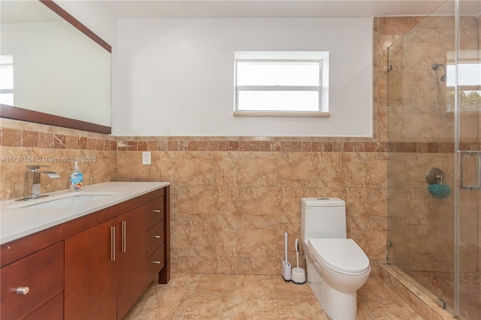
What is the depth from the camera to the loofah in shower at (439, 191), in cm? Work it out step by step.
Edges: (428, 191), (451, 190)
Real size parallel to the image plane ≈ 16.9 cm
Apparent size = √((451 − 428)² + (191 − 190)²) = 23 px
Focal length ≈ 240 px
Distance from the camera = focal length × real size / apparent size = 240 × 16.9 / 23 = 176.3 cm
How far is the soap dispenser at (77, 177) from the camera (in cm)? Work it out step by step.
Edges: (76, 161), (76, 190)
Real size parallel to the image plane ≈ 20.2 cm
Apparent size = 190 − 161 = 29 px
Distance from the camera = focal length × real size / apparent size = 240 × 20.2 / 29 = 167.2 cm
